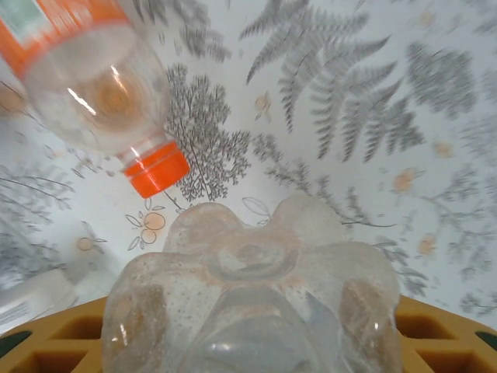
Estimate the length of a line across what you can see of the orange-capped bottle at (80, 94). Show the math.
Actual size ≈ 6.1 cm
Edges: (42, 119), (152, 50)
Apparent size = √((152 - 42)² + (119 - 50)²) = 130 px
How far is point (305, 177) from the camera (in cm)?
21.4
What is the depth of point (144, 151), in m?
0.147
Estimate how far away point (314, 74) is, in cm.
20.8
